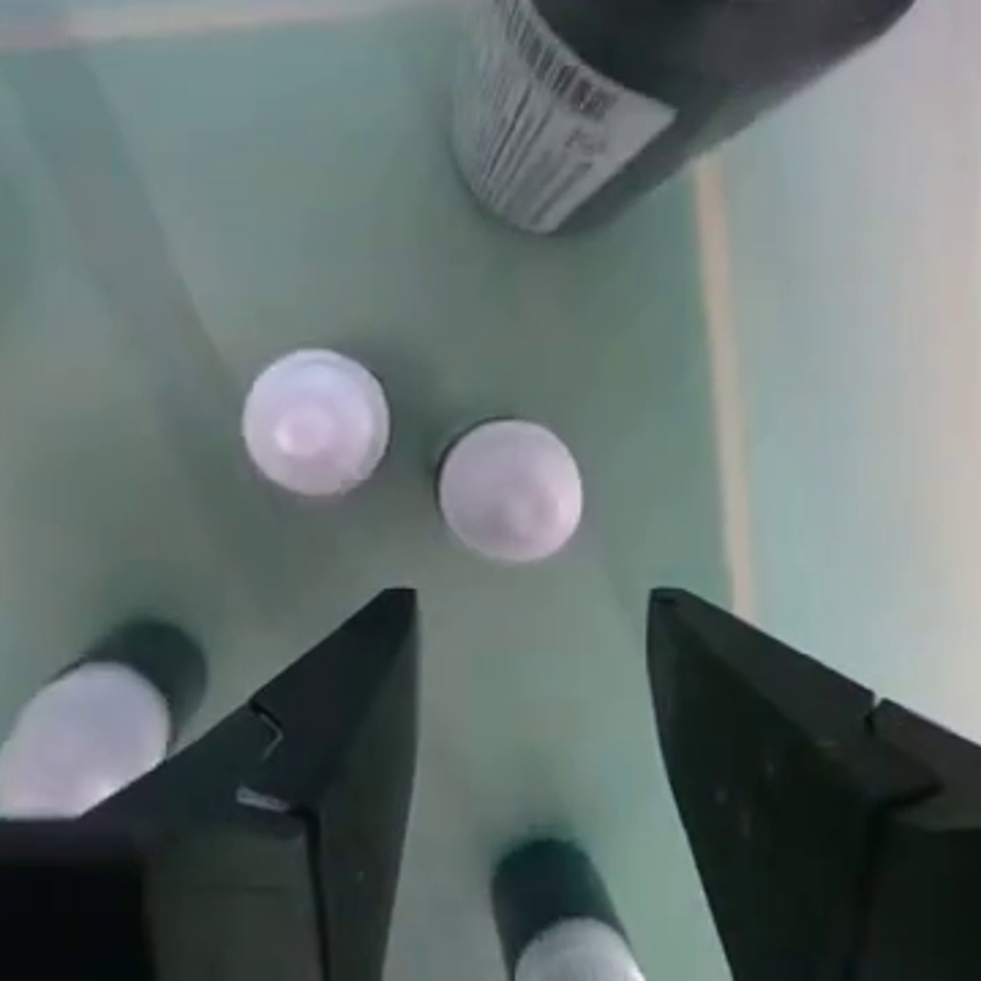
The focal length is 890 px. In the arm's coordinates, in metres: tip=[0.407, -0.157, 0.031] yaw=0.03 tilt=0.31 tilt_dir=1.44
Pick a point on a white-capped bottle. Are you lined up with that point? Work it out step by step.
White-capped bottle: pixel (508, 489)
Going straight down, the gripper lands at: (521, 589)
Gap right in the picture ≈ -0.006 m
Gap up in the picture ≈ 0.018 m
Picture right, in the arm's axes = (cos(yaw), sin(yaw)) = (cos(0.03), sin(0.03)) = (1.000, 0.030)
Picture up, in the arm's axes = (-sin(yaw), cos(yaw)) = (-0.030, 1.000)
Move = gap right × picture right + gap up × picture up = -0.006 × (1.000, 0.030) + 0.018 × (-0.030, 1.000) = (-0.007, 0.018) m
Target = tip + move = (0.407, -0.157) + (-0.007, 0.018) = (0.400, -0.139) m
Length of the move = √((-0.007)² + 0.018²) = 0.019 m
Lined up (within 0.02 m)? 0.019 < 0.02, so yes
